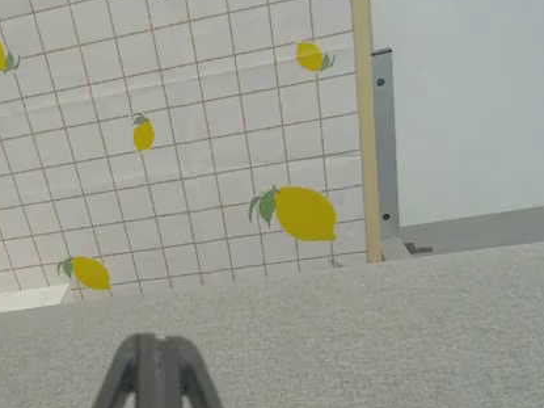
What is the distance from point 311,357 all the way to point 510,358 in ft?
0.291

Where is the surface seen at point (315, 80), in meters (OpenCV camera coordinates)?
(0.050, -0.150, 0.858)

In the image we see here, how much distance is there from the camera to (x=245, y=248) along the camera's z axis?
0.937 m

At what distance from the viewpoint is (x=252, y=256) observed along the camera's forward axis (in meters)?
0.941

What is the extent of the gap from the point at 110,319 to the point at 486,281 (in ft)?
0.729

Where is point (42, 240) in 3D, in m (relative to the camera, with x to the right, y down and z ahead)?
(-0.339, 0.051, 0.926)

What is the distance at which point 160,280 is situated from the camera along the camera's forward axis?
3.090 ft

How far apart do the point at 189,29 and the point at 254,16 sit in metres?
0.081

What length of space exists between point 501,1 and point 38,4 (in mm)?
633

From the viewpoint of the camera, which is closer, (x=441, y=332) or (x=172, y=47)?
(x=441, y=332)

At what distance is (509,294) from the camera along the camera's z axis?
0.376m

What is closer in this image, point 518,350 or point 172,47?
point 518,350

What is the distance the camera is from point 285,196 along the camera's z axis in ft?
2.984

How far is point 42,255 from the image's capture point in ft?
3.071

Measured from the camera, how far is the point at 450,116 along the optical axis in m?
1.067

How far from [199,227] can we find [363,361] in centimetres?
62.0

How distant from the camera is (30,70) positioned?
0.840 metres

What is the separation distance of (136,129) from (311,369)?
615 mm

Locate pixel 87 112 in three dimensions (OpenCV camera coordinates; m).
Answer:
(-0.247, -0.125, 0.863)

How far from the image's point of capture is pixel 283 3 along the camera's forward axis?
826 mm
